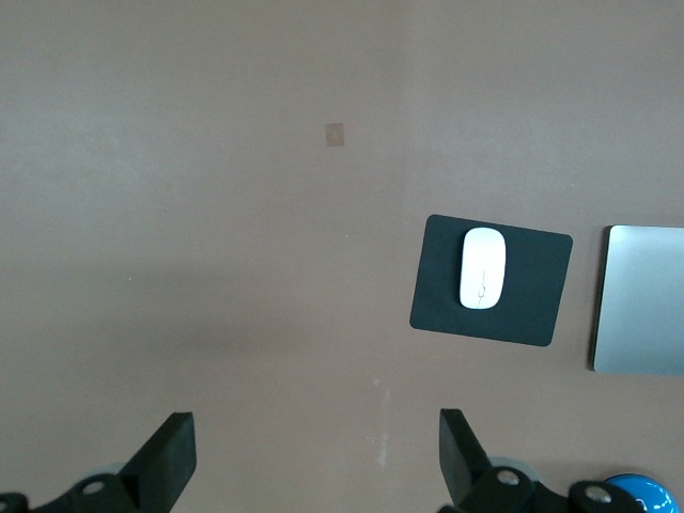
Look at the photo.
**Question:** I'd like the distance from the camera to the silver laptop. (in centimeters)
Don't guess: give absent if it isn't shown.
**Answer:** The silver laptop lies at roughly 57.8 cm from the camera.

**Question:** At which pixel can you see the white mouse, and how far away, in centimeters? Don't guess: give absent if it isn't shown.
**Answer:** [482, 268], 55.8 cm

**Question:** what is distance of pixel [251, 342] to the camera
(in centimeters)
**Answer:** From the look of it, pixel [251, 342] is 58.9 cm from the camera.

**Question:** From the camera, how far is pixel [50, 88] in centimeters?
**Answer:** Seen from the camera, pixel [50, 88] lies at a depth of 54.5 cm.

